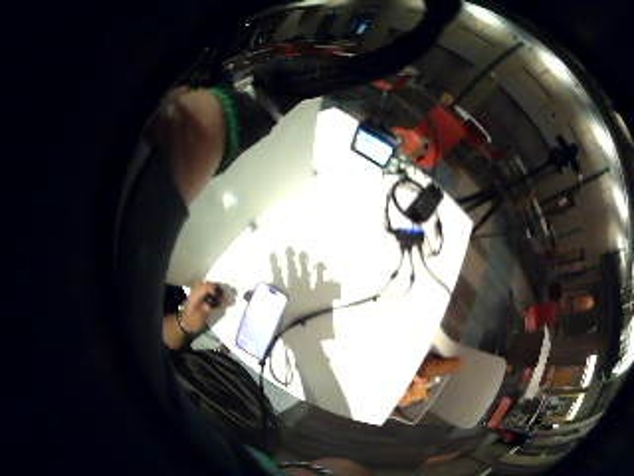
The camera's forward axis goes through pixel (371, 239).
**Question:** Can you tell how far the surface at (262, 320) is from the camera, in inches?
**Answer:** Its depth is about 9.0 in.

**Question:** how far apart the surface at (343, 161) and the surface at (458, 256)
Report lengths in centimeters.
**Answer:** The distance is about 46.3 cm.

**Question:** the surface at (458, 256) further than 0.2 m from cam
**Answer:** Yes

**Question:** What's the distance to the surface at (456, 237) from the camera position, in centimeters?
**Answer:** Approximately 50.3 cm.

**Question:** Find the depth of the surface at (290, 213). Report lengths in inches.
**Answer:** I'd estimate 13.5 in.

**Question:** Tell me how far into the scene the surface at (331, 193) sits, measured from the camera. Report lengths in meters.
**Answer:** Roughly 0.393 m.

